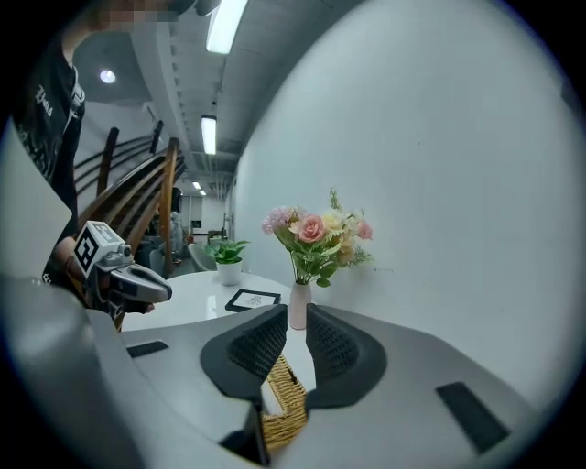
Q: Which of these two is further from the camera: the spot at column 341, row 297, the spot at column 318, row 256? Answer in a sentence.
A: Comparing the spot at column 318, row 256 and the spot at column 341, row 297, the more distant object is the spot at column 341, row 297.
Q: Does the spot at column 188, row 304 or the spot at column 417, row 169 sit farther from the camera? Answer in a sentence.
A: Checking the spot at column 188, row 304 against the spot at column 417, row 169, the farther from the camera turns out to be the spot at column 188, row 304.
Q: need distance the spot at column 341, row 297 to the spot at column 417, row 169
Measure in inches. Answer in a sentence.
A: The spot at column 341, row 297 and the spot at column 417, row 169 sit about 15.0 inches from each other.
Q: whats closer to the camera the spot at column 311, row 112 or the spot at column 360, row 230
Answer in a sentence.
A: Of the spot at column 360, row 230 and the spot at column 311, row 112, the one nearer the lens is the spot at column 360, row 230.
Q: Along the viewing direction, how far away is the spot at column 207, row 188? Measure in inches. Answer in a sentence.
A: The spot at column 207, row 188 lies at roughly 146.3 inches from the camera.
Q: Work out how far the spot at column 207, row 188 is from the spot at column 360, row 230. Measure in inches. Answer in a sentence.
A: The Euclidean distance from the spot at column 207, row 188 to the spot at column 360, row 230 measures 185.8 inches.
